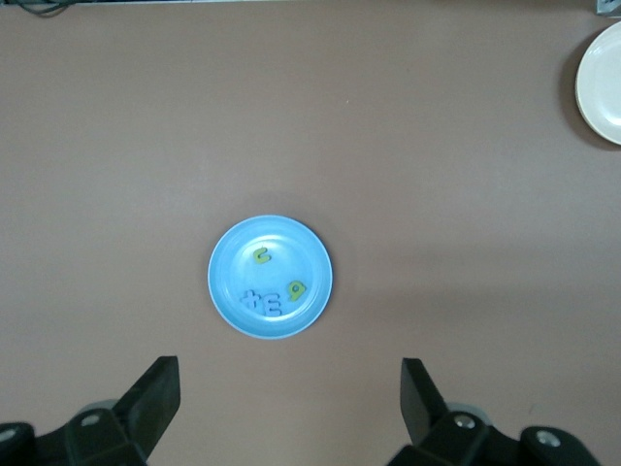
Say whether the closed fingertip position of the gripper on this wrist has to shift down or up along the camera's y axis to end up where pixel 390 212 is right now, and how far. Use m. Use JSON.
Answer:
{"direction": "up", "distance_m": 0.104}

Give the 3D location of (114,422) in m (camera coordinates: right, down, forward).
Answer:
(-0.056, 0.052, 0.104)

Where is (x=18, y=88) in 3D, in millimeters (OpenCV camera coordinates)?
(-488, -246, 619)

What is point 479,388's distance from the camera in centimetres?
63.1

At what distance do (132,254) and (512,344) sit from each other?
0.66 metres

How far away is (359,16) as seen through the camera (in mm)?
608

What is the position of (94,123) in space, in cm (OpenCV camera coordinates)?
(-36.4, -18.8, 62.0)

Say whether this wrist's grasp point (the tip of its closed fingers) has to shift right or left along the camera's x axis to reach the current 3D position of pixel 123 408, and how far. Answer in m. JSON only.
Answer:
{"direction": "left", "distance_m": 0.049}

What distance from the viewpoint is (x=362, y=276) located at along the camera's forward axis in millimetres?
625

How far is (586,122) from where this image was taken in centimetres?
61.0

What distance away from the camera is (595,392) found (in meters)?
0.63

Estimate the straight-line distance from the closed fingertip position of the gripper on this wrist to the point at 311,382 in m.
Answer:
0.51

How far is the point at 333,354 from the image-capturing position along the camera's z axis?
632 millimetres

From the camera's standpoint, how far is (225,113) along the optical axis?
2.020 feet

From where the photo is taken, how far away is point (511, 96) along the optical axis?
2.003ft

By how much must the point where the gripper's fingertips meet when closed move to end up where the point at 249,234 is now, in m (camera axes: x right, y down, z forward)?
(-0.094, -0.067, 0.452)

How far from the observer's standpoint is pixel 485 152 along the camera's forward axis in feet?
2.02

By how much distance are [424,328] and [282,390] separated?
0.26 m

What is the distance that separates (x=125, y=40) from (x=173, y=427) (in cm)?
65.7

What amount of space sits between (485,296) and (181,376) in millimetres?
529

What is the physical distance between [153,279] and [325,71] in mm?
447

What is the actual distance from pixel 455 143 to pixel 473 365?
372 mm
